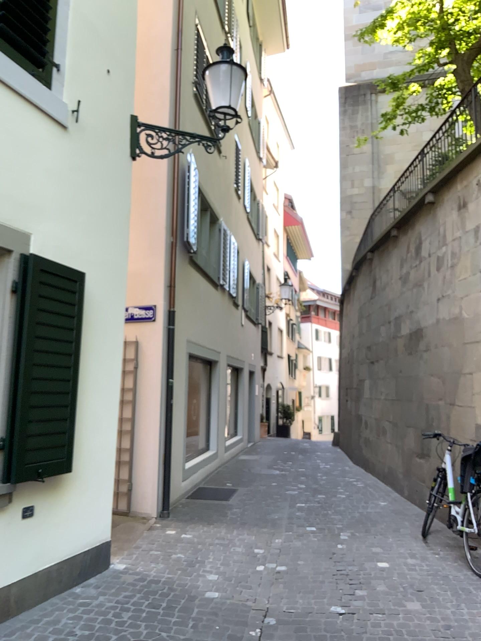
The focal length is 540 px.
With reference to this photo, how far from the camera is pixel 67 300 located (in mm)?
3986

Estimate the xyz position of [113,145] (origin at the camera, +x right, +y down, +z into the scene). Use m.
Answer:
(-1.18, -1.60, 4.96)

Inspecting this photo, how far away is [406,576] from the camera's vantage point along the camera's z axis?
444cm

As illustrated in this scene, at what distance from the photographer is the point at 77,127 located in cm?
434

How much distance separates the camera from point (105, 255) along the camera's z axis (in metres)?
4.73

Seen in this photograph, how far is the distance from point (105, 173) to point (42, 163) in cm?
92

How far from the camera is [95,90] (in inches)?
181

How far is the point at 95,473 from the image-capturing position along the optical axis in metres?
4.50

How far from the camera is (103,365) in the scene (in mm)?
4594

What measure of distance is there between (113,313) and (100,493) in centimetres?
155

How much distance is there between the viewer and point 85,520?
4.33 m

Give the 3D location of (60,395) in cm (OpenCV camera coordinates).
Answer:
(-132, 56, 391)

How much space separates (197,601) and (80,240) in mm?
2912

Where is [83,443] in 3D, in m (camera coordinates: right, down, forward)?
(-1.28, 1.00, 4.34)

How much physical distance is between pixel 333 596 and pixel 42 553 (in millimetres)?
2173

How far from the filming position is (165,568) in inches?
181
